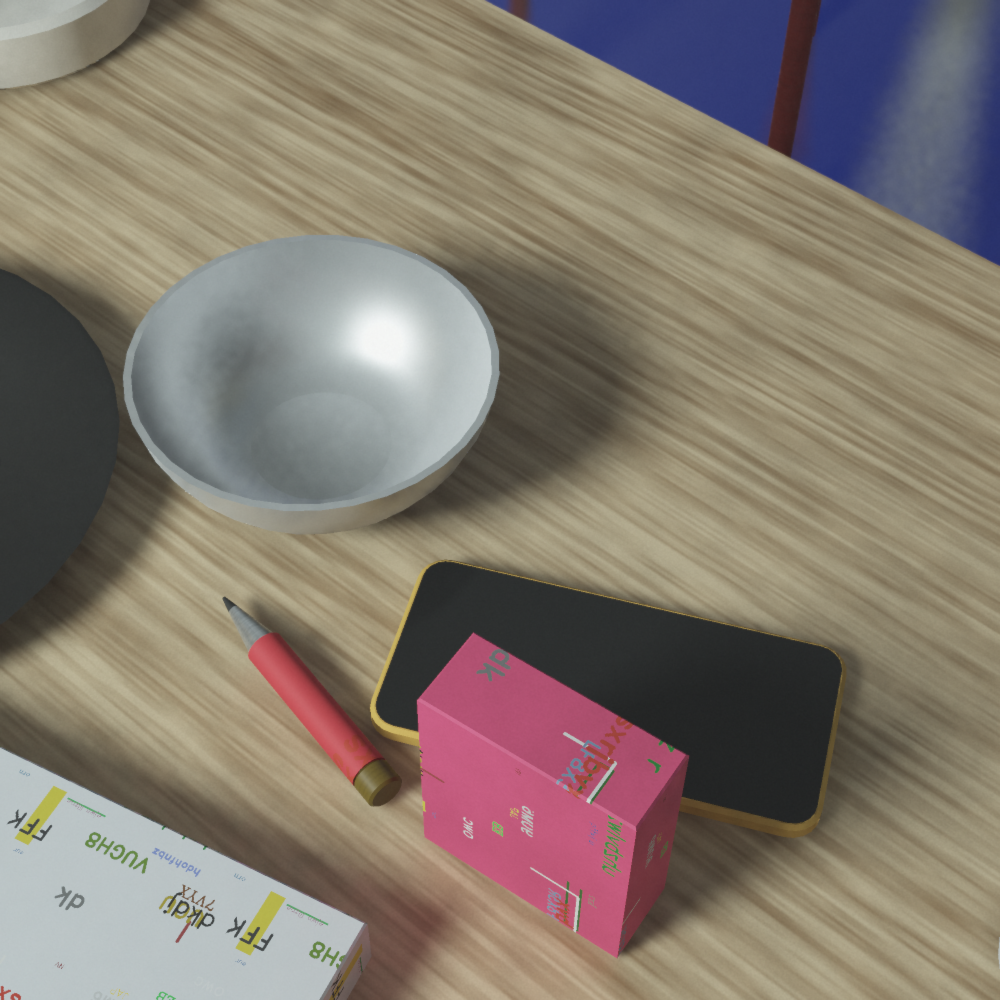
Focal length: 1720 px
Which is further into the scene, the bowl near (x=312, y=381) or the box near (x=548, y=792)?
bowl

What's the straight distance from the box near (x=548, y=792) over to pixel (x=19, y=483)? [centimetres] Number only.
27.5

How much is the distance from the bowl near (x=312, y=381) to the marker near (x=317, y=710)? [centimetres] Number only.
16.3

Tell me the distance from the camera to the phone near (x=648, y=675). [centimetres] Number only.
61.7

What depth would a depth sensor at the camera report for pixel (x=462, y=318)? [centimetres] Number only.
68.0

